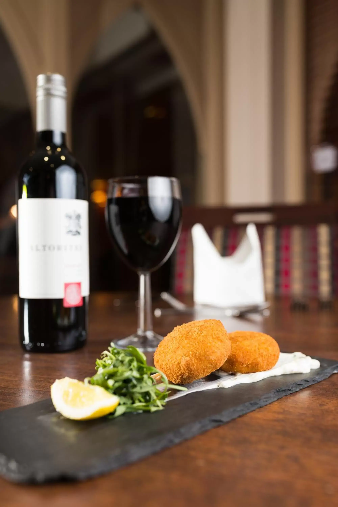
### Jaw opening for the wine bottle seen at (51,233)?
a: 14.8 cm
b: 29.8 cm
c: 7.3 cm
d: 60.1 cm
c

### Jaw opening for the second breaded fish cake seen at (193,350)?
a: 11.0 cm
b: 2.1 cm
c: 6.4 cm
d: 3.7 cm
c

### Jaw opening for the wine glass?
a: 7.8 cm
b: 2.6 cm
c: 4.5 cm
a

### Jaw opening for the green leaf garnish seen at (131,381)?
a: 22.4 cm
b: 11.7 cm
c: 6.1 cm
c

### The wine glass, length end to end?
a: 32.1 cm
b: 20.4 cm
b

